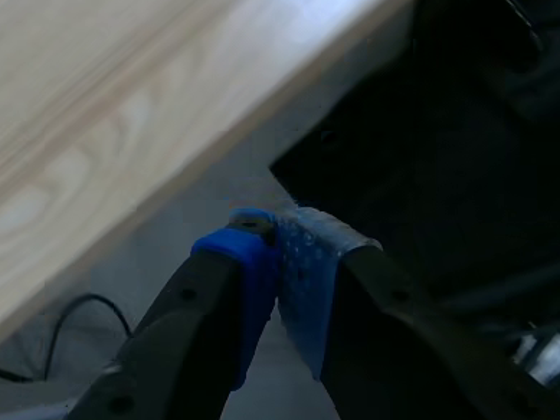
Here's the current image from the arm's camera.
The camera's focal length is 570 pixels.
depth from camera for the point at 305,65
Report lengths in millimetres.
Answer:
Estimated at 203 mm.
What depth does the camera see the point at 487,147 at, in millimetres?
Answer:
Estimated at 411 mm.
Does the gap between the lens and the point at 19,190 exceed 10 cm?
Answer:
yes
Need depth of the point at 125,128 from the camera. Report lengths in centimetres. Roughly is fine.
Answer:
About 21 cm from the camera.
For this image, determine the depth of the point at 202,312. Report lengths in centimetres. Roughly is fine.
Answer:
About 8 cm.
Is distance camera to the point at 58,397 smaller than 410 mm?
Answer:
no
